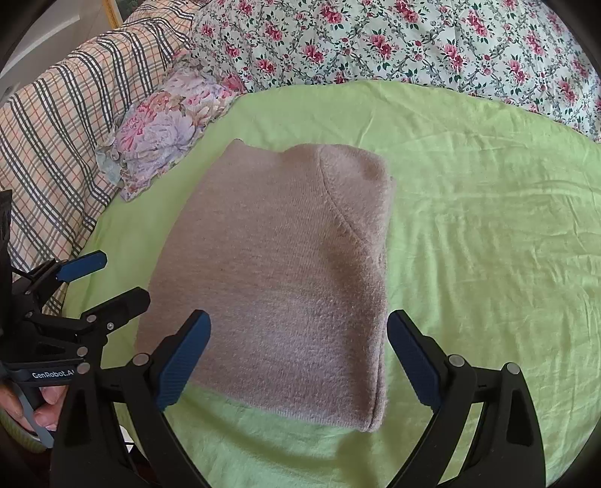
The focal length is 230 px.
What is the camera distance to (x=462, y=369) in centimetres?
6.0

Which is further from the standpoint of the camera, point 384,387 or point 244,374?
point 244,374

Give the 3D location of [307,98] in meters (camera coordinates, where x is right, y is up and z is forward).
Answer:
(0.016, 0.305, 0.398)

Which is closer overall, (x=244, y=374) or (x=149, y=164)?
(x=244, y=374)

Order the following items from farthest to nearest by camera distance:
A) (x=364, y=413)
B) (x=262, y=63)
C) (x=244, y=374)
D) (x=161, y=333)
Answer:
(x=262, y=63) → (x=161, y=333) → (x=244, y=374) → (x=364, y=413)

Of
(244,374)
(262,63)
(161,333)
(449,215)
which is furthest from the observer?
(262,63)

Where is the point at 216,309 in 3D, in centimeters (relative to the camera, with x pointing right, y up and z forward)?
(-6.3, -4.5, 16.7)

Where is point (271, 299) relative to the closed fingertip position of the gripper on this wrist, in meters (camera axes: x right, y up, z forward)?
(-0.021, 0.002, 0.033)

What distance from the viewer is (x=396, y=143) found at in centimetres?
29.0

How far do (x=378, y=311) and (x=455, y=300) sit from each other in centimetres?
8.9

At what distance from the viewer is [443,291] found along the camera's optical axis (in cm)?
17.5

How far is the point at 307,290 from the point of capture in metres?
0.161

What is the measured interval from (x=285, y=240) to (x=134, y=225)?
1.162ft

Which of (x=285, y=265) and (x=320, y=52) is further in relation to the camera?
(x=320, y=52)

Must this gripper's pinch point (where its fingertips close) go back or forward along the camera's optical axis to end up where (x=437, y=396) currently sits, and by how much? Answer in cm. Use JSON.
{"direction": "back", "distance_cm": 7.2}

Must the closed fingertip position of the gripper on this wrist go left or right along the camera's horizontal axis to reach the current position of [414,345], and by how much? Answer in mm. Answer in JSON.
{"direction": "right", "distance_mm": 44}

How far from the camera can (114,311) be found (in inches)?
3.57

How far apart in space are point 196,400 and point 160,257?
143mm

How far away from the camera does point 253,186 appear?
0.229 metres

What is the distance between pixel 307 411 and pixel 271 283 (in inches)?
3.70

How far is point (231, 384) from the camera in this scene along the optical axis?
0.140 meters

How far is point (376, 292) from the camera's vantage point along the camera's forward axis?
0.143 m

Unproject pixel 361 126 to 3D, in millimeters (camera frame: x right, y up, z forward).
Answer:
(98, 196, 323)

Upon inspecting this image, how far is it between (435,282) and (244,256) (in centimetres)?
16.7

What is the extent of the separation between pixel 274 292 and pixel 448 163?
27.8 centimetres

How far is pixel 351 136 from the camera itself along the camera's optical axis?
321 millimetres

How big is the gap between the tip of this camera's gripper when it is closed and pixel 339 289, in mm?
37
